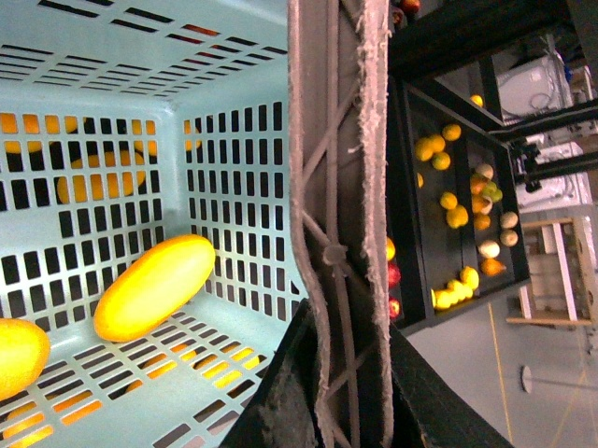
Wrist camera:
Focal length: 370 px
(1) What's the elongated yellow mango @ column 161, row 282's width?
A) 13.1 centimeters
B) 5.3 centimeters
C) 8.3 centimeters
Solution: B
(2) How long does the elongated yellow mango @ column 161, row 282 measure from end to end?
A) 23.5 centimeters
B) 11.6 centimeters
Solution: B
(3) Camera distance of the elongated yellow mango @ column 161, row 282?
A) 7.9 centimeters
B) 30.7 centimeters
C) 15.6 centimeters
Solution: B
